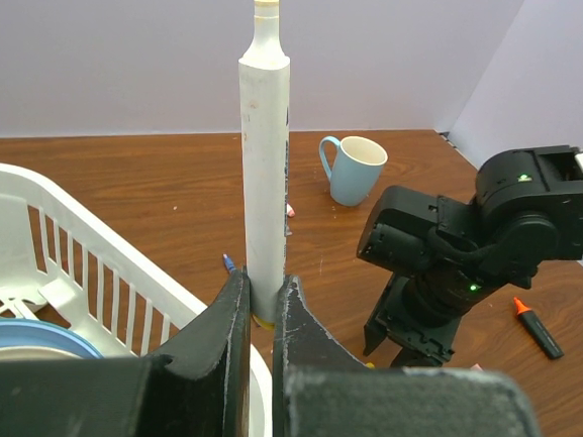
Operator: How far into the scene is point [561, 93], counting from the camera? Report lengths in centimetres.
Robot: 80.8
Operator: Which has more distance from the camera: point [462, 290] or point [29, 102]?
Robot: point [29, 102]
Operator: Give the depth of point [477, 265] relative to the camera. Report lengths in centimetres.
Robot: 29.6
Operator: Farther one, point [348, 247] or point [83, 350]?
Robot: point [348, 247]
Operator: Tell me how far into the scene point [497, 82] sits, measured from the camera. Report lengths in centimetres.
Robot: 93.4
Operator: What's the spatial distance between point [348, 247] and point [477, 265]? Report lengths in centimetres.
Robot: 34.2
